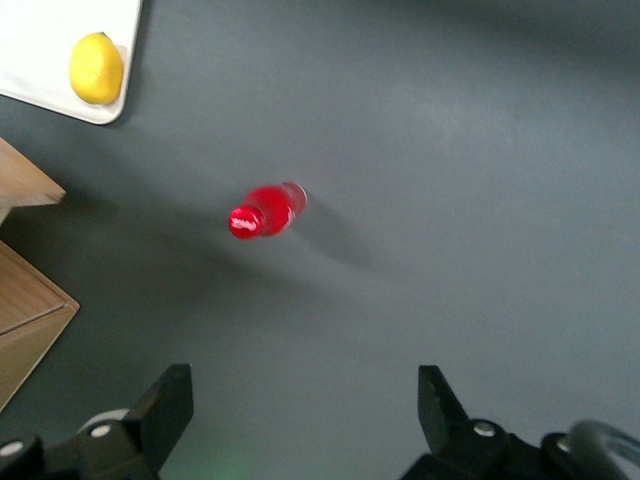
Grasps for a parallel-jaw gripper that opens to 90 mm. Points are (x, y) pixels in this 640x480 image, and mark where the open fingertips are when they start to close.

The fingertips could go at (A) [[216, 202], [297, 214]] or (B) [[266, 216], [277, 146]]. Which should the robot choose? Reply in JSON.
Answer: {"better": "A", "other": "finger_hits_object"}

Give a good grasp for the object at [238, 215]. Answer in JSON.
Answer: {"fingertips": [[245, 189], [276, 242]]}

